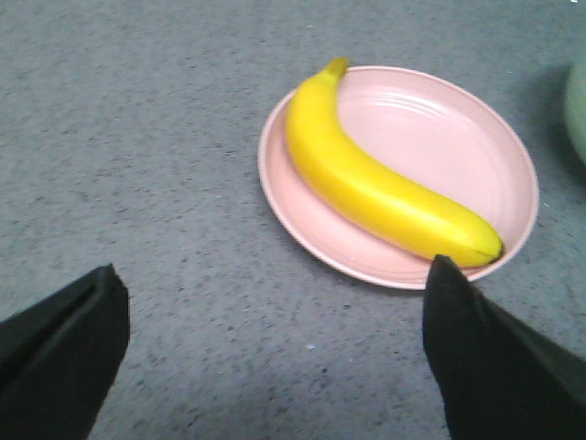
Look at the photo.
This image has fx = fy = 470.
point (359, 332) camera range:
0.290 meters
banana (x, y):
(365, 179)
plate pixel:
(442, 136)
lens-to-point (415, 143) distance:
0.373 meters
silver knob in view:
No
